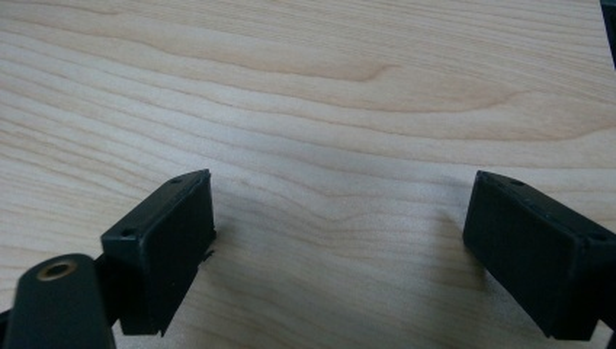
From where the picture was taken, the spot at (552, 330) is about sixty-four millimetres away.
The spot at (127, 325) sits sixty-five millimetres from the camera.
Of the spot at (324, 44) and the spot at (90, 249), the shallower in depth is the spot at (90, 249).
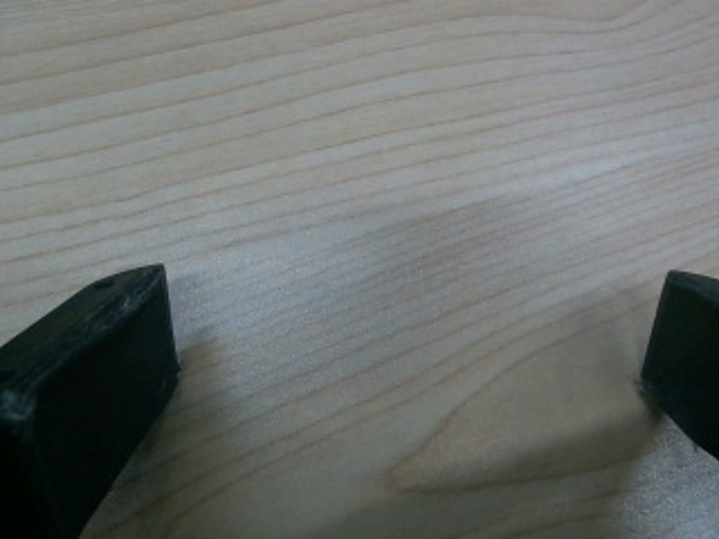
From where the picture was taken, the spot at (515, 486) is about eighty-nine millimetres away.
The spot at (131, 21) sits one hundred forty-three millimetres from the camera.
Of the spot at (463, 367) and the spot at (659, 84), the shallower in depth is the spot at (463, 367).
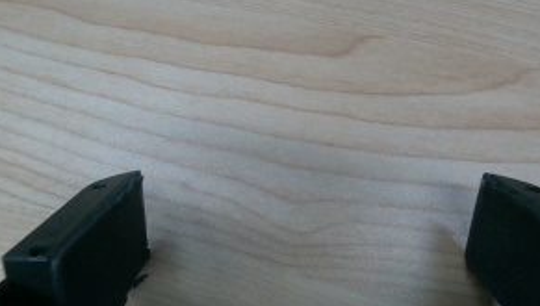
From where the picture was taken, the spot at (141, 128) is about one hundred twenty-two millimetres away.
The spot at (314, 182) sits one hundred thirteen millimetres from the camera.
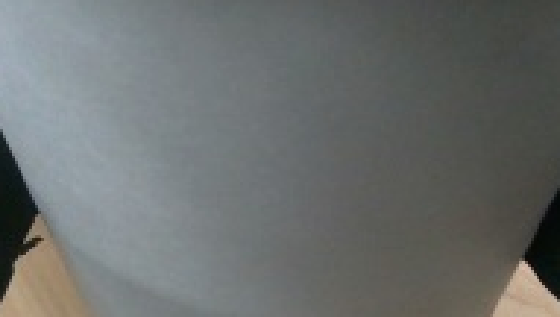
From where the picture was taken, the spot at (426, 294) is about sixty-nine millimetres away.
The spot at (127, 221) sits sixty millimetres from the camera.
